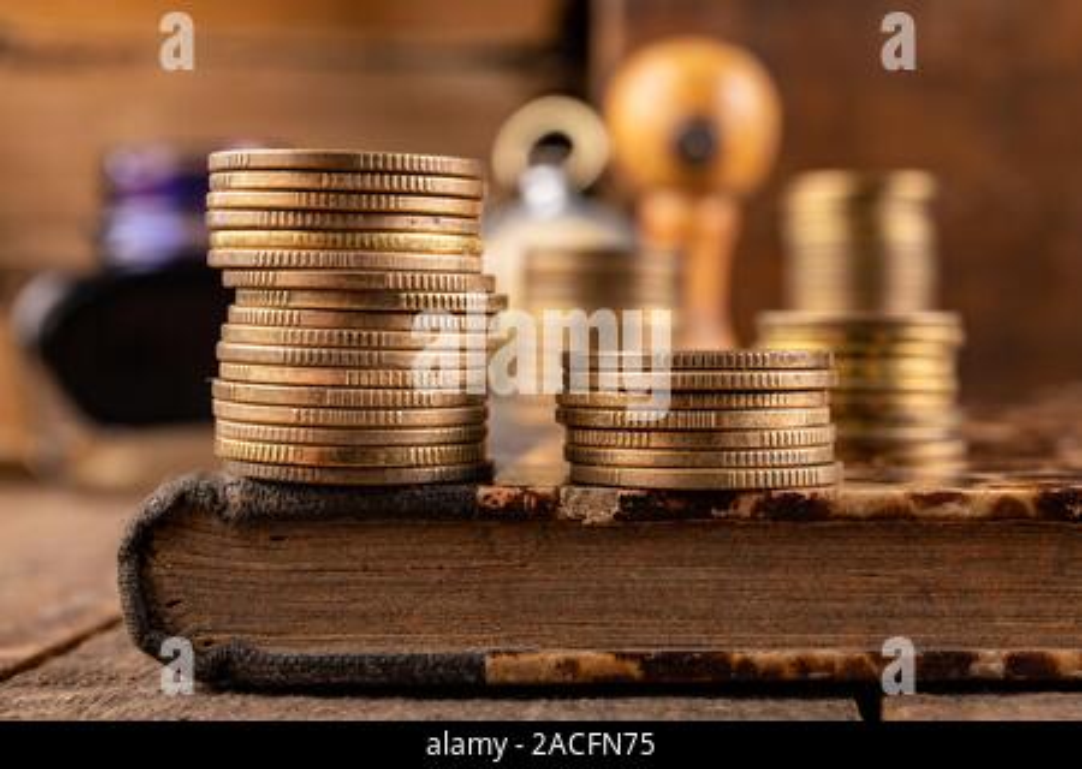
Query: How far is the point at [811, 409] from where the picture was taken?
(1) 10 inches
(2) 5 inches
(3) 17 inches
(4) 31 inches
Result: (1)
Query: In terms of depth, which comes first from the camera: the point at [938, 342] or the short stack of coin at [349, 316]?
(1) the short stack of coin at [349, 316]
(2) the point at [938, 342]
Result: (1)
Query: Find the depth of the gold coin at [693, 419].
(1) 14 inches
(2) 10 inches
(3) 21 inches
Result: (2)
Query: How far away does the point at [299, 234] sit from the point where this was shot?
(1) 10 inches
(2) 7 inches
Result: (1)
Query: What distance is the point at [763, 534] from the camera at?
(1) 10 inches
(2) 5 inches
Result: (1)
